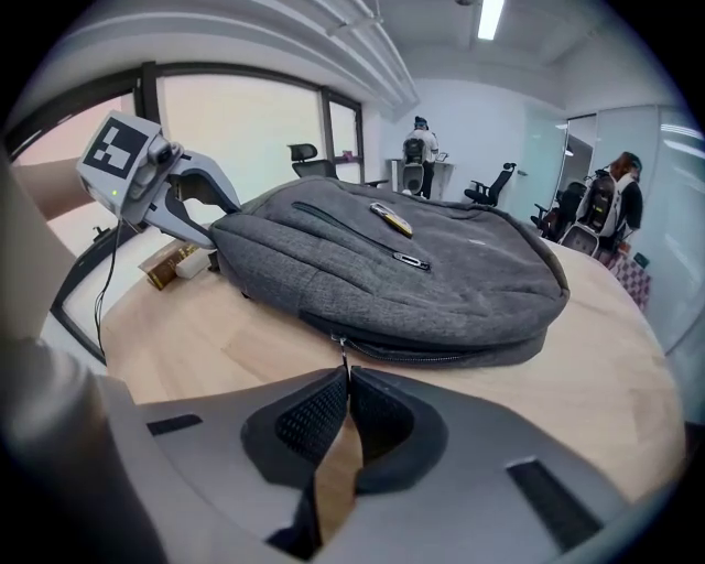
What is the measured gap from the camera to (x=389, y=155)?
2.434 m

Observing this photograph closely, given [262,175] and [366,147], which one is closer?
[262,175]

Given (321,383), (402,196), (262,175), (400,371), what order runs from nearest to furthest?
(321,383) → (400,371) → (402,196) → (262,175)

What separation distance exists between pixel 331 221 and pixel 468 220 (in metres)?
0.241

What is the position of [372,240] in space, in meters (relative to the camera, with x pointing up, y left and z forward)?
(0.050, -0.023, 0.179)

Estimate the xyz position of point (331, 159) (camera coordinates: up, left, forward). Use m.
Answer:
(1.444, 0.240, 1.612)

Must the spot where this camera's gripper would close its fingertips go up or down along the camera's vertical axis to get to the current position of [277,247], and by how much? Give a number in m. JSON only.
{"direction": "up", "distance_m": 0.089}

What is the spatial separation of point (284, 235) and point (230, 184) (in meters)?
0.118

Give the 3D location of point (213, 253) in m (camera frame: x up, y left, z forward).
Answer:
(0.055, 0.235, 0.231)

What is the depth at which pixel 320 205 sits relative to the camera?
18.3 centimetres

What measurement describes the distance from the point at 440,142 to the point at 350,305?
3469mm

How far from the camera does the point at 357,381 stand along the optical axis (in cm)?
9.4

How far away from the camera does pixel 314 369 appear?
0.122 m

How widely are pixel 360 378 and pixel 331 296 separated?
0.057 m

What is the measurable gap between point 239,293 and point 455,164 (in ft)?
11.410

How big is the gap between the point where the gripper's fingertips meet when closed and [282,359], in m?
0.058

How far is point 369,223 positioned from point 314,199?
0.073 metres

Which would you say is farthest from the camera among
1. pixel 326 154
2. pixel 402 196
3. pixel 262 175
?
pixel 326 154

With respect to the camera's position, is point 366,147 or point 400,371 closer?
point 400,371

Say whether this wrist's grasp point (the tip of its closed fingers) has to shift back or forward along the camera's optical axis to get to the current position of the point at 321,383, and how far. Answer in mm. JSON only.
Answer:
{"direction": "back", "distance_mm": 25}

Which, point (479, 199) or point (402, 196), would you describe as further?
point (479, 199)

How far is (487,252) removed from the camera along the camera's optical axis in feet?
0.530

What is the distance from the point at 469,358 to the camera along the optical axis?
0.343ft

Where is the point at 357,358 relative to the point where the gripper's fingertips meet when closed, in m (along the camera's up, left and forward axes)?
(-0.005, -0.011, 0.021)

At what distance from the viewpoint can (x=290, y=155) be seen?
117.5 cm

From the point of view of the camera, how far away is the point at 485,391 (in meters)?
0.095

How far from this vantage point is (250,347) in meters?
0.138
